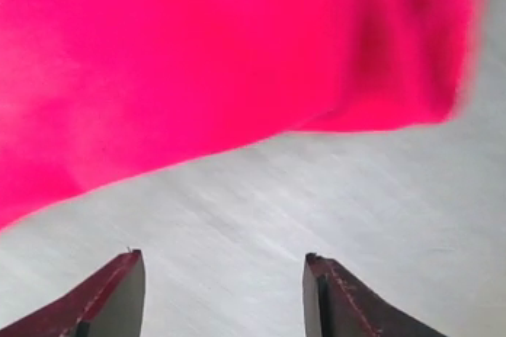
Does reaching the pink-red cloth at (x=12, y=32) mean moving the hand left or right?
left
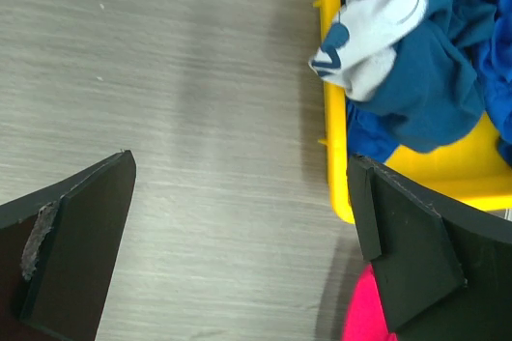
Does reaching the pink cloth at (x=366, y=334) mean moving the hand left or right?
right
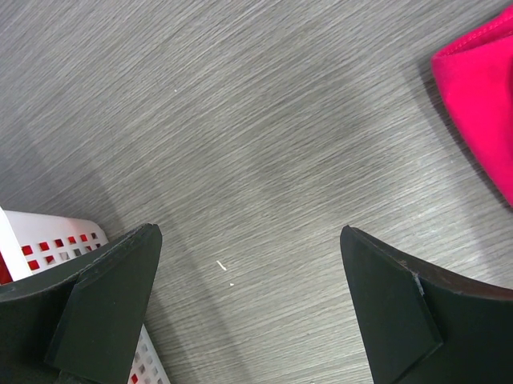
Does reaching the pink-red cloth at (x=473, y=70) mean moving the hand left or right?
right
